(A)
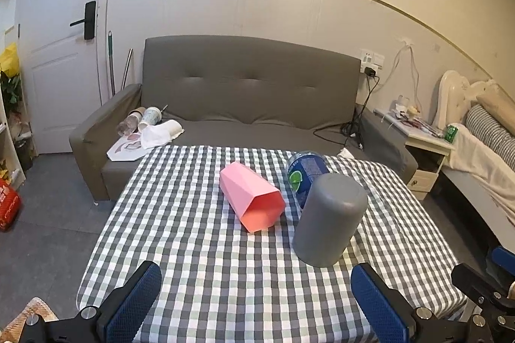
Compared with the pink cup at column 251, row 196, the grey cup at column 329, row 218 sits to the right in the photo.
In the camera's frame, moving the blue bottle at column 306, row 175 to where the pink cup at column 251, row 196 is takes 79 mm left, 30 mm down and 52 mm back.
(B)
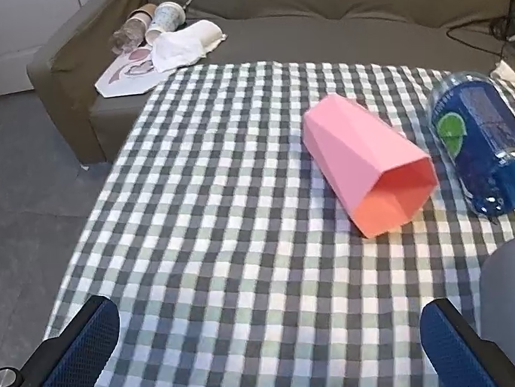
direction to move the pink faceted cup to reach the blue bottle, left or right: right
